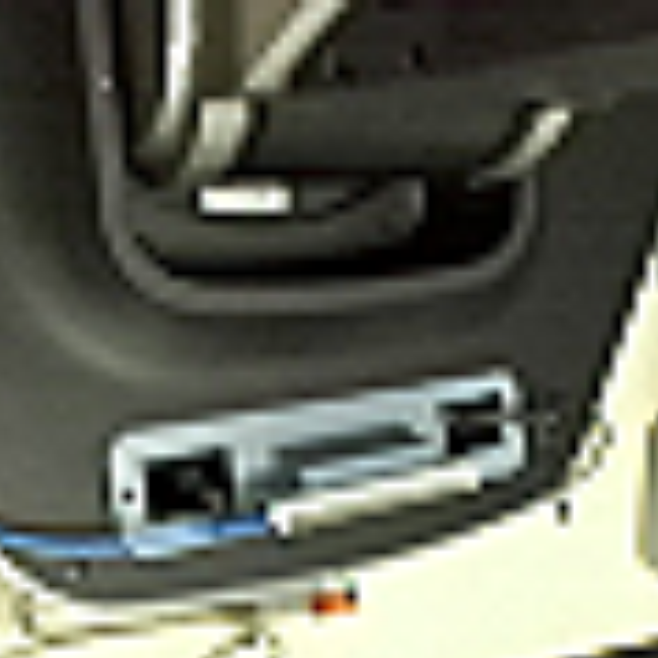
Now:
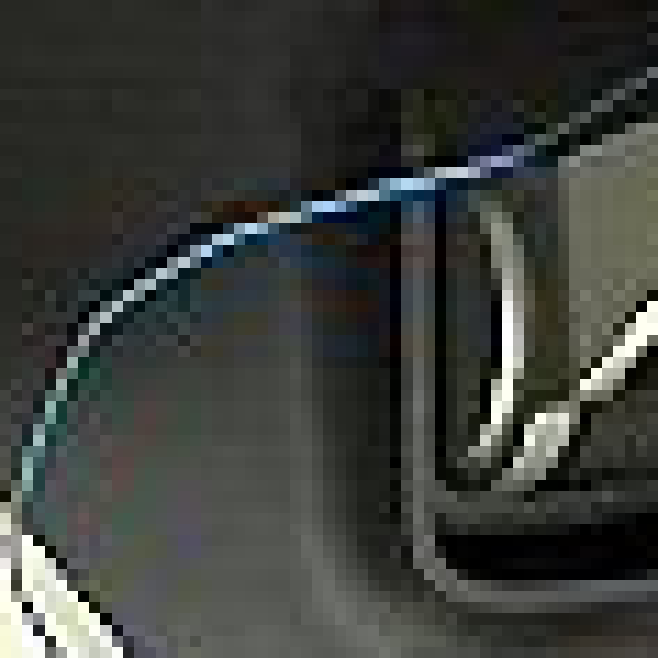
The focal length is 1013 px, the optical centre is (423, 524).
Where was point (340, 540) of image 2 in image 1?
[33, 240]
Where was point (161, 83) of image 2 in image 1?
out of view
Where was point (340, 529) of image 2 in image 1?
[31, 228]
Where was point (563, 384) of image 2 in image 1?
[234, 34]
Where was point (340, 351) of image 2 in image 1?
[8, 30]
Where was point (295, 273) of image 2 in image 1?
out of view
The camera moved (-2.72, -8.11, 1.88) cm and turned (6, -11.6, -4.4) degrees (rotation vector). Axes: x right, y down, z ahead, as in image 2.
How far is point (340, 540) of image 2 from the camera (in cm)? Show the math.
Match in image 1: (33, 240)
Lens distortion: small
With the camera's turn undone = (33, 240) rotated by (-6, 11.6, 4.4) degrees = (277, 344)
Shift in y = 344 - 540 = -196 px
Pixels from centre = 344 - 524 = -180 px
Depth = (focal length · move down - pixels from centre · move ahead) / shift = (1013 · (-8.11) - (-180) · 1.88) / (-196) = (-8215.43 - (-338.4)) / (-196) = -7877.03 / (-196) = 40.2 cm
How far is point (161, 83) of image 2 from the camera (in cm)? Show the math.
Match in image 1: out of view, so can't triangulate
Depth by eye ≈ 36.9 cm
